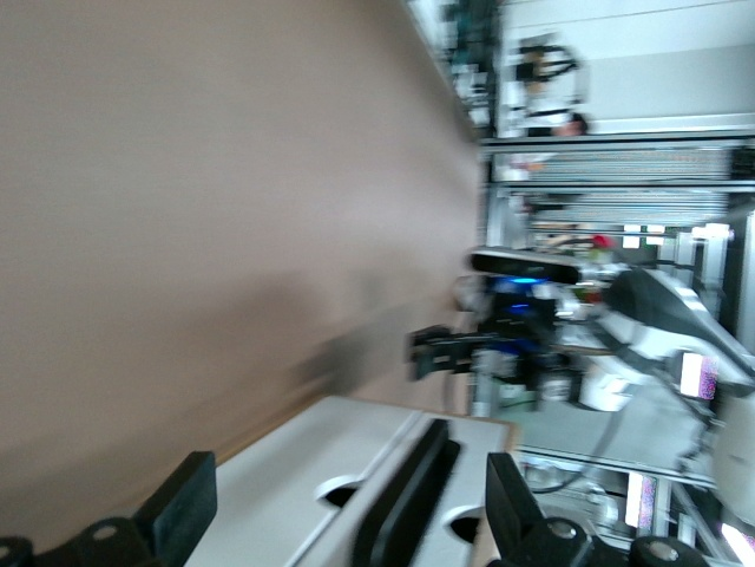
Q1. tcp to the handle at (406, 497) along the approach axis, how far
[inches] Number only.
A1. 3.8

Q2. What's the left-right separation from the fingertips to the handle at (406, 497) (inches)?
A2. right 1.0

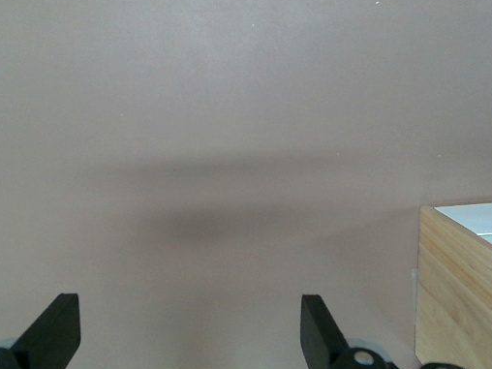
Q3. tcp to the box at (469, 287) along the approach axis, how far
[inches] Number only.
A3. 11.0

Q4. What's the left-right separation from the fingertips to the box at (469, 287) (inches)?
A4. right 12.5

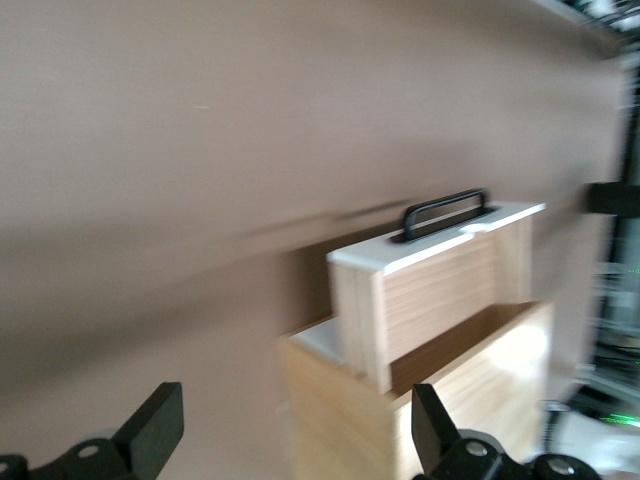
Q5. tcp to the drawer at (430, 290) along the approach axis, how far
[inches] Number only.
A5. 15.8

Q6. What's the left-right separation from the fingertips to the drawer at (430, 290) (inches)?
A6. right 6.5

